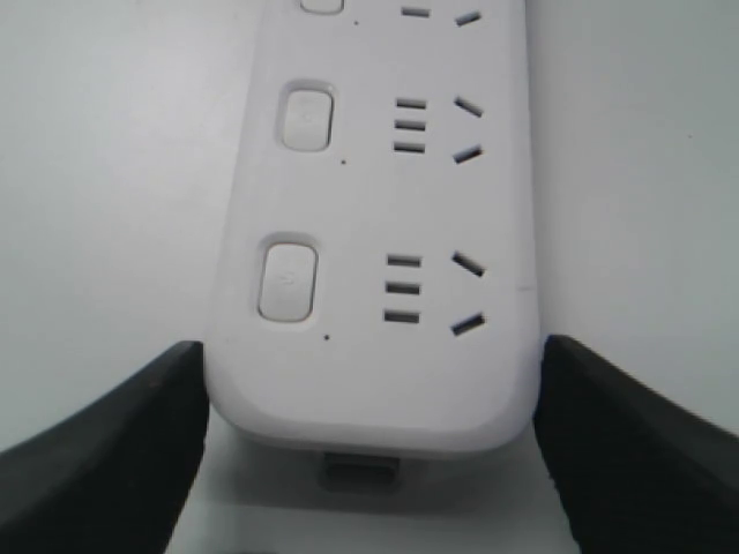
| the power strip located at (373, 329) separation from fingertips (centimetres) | 2 |
